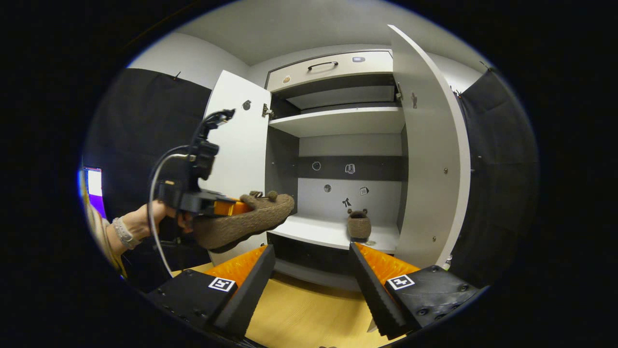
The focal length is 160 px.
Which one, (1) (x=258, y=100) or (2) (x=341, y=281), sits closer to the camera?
(2) (x=341, y=281)

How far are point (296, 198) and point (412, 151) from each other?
2.042 ft

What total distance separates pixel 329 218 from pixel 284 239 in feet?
0.80

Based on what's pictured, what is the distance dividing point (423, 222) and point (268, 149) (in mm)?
549

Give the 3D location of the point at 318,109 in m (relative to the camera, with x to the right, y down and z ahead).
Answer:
(0.044, -0.409, 0.742)

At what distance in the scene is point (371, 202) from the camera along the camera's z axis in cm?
65.5

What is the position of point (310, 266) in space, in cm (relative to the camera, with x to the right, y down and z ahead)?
(-0.1, 40.0, 52.0)

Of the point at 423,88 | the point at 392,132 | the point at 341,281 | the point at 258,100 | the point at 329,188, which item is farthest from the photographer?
the point at 329,188

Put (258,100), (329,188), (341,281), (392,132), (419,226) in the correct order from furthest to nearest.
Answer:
(329,188)
(392,132)
(258,100)
(341,281)
(419,226)

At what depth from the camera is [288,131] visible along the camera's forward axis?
25.96 inches

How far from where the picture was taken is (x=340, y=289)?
38.0 cm

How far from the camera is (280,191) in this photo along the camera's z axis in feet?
2.17

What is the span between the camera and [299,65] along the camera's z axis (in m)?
0.46

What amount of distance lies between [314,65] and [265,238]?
768 mm

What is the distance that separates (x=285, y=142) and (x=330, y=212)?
1.441 feet

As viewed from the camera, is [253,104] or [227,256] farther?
[253,104]

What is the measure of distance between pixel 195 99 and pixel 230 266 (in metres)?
1.19

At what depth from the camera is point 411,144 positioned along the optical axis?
0.978ft

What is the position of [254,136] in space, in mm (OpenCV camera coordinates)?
(-189, -157, 477)

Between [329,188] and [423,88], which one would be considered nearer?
[423,88]

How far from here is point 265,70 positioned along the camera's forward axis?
143.6 centimetres

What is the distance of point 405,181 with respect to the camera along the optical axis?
0.49m

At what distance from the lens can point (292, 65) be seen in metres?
0.48
